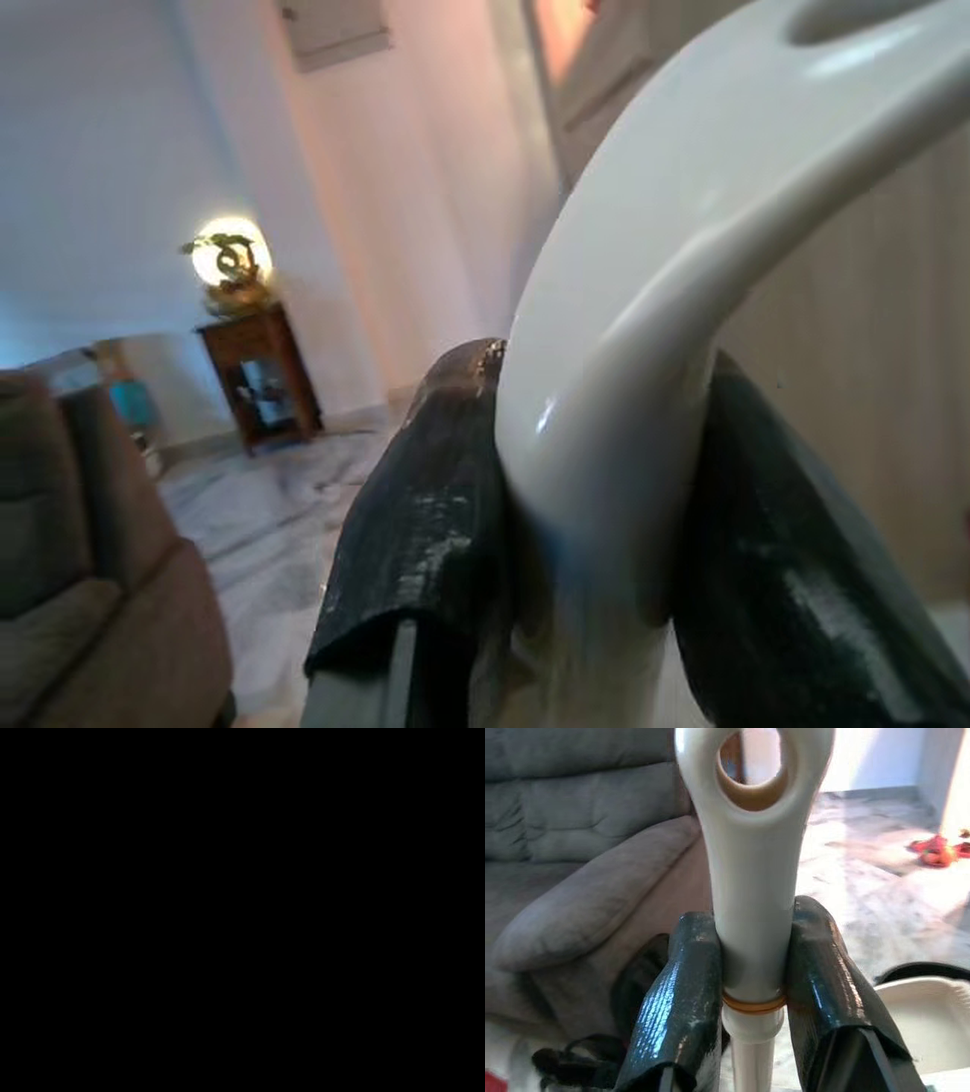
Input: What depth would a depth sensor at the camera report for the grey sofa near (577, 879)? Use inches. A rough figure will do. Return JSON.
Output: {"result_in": 31}
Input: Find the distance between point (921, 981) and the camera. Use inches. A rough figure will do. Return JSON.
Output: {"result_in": 18}
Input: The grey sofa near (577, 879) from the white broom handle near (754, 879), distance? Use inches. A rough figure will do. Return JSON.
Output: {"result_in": 32}
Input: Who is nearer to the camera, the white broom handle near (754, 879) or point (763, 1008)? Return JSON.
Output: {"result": "white broom handle near (754, 879)"}
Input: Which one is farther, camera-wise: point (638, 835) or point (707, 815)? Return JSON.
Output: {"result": "point (638, 835)"}
